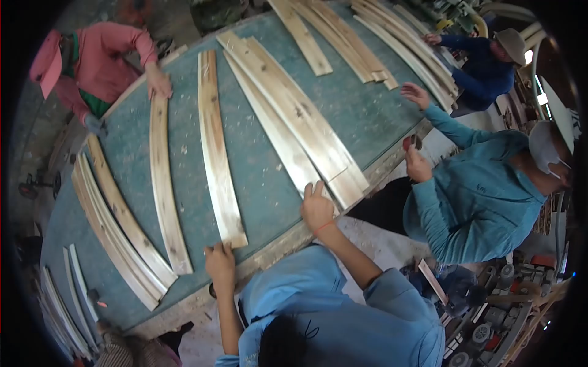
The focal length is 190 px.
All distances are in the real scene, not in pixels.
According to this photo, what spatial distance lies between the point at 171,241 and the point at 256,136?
42.1cm

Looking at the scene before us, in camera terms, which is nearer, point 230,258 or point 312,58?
point 230,258

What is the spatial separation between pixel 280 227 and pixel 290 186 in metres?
0.120

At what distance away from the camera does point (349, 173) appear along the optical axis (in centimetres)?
52.8

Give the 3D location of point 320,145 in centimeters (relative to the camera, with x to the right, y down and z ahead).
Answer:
(6.1, -10.5, 50.8)

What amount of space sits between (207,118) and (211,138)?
7.1cm

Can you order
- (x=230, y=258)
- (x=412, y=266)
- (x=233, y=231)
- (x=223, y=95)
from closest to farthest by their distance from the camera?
1. (x=230, y=258)
2. (x=233, y=231)
3. (x=223, y=95)
4. (x=412, y=266)

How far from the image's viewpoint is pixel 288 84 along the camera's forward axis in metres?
0.541

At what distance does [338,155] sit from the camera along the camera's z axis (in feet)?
1.682

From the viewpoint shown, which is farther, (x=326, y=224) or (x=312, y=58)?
(x=312, y=58)

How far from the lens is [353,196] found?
50.9 cm

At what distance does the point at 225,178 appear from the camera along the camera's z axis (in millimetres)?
503

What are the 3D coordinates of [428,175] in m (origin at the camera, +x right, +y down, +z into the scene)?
(0.369, -0.025, 0.443)

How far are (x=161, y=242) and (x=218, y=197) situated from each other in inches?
11.04

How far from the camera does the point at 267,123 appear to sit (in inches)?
20.89

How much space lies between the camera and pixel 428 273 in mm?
1104

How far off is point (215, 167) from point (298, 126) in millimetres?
261

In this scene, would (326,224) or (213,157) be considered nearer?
(326,224)

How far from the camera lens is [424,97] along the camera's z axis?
490mm

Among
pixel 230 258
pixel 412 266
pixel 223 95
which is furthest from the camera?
pixel 412 266

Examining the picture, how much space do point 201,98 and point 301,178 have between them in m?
0.431

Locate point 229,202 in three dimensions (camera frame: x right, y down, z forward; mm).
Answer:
(-191, 49, 498)

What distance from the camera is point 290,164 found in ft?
1.699
